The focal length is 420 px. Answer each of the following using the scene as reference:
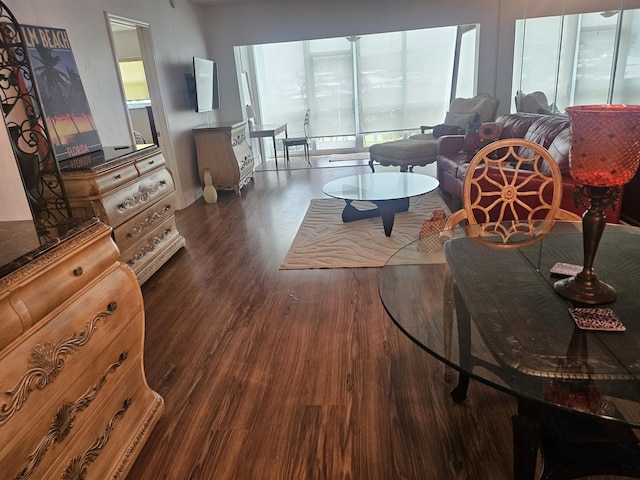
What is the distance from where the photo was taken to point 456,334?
125 centimetres

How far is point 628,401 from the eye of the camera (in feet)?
2.91

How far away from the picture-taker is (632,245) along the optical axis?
157cm

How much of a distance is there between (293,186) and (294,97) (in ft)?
10.8

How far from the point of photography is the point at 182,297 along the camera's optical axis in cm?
285

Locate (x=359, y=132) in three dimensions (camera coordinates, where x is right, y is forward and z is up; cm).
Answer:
(80, 857, 218)

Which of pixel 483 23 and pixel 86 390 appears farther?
pixel 483 23

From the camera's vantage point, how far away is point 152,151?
3.34 meters

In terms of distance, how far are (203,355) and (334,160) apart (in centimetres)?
617

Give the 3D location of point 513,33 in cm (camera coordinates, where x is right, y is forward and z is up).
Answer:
(286, 623, 305)

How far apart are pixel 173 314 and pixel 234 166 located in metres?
3.17

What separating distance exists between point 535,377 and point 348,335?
1354mm

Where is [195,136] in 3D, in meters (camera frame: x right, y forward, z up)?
(-1.60, 5.44, 1.33)

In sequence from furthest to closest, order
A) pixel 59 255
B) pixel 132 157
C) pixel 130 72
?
1. pixel 130 72
2. pixel 132 157
3. pixel 59 255

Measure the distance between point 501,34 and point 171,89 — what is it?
480cm

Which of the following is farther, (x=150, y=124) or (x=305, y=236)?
(x=150, y=124)

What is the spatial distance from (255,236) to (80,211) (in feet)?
5.29

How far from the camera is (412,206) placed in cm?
446

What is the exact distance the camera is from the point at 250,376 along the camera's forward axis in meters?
1.99

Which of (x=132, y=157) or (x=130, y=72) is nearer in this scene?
(x=132, y=157)

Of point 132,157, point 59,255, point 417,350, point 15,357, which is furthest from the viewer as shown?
point 132,157

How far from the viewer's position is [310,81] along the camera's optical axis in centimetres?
838

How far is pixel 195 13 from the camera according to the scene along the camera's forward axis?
6.04m
